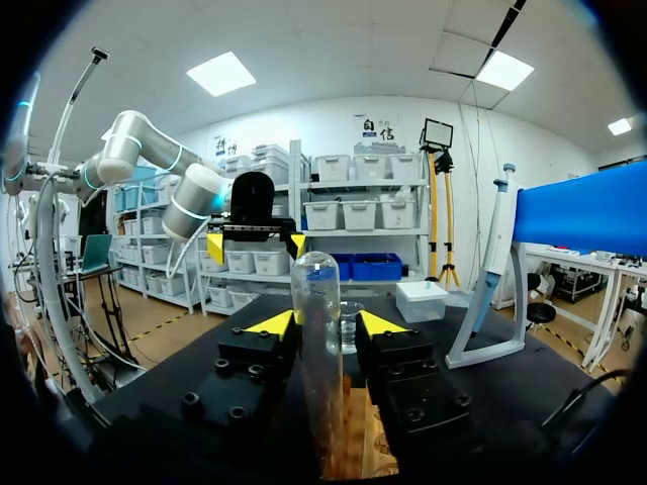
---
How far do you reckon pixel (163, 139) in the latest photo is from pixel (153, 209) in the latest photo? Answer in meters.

Approximately 3.15 m

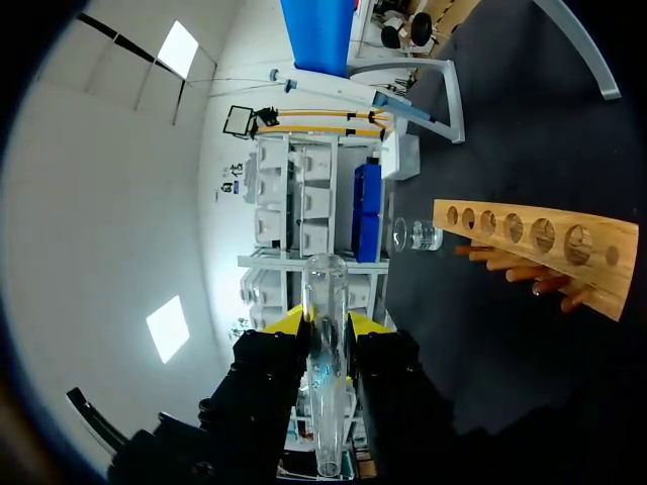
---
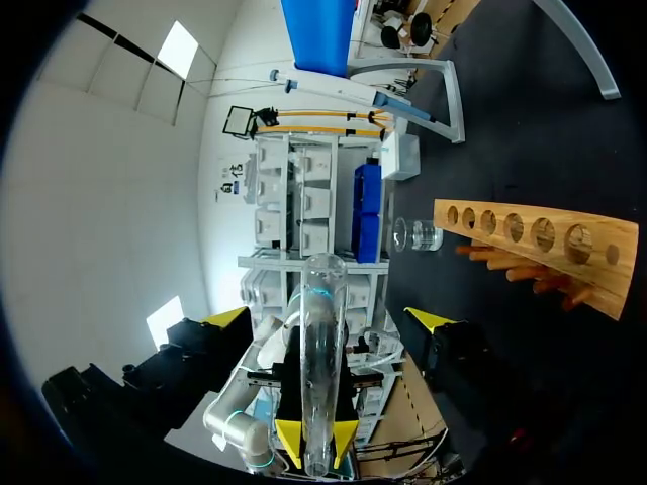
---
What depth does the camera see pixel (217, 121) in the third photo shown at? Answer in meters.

Approximately 2.15 m

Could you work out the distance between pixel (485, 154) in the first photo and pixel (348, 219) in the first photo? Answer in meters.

Approximately 2.07 m

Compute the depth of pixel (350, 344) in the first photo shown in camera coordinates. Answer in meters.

Approximately 0.34 m

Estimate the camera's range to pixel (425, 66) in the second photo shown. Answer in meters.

Approximately 0.25 m

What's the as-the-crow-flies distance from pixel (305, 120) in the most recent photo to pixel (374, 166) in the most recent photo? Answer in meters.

Approximately 1.03 m

